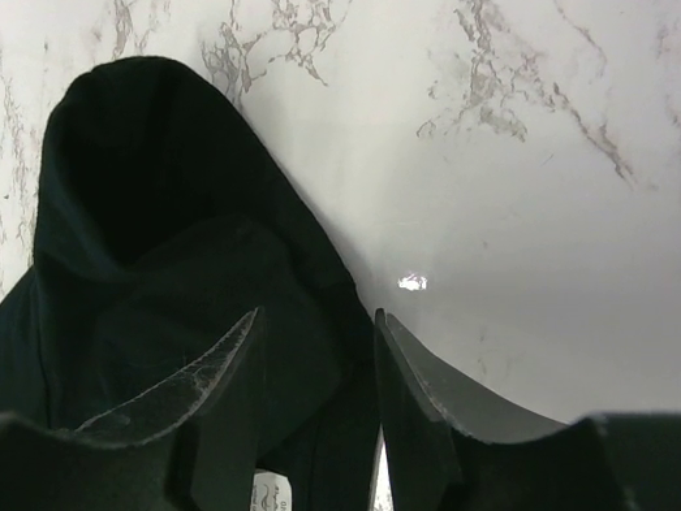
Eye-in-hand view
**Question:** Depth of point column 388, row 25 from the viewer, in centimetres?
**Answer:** Somewhere near 16.6cm.

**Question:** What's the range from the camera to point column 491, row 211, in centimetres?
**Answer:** 15.0cm or so.

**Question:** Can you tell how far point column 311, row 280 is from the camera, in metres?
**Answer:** It's about 0.175m away.

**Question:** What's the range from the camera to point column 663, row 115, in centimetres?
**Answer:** 12.7cm.

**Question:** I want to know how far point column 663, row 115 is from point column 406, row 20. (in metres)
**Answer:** approx 0.080m

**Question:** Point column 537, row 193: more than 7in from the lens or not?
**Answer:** No.

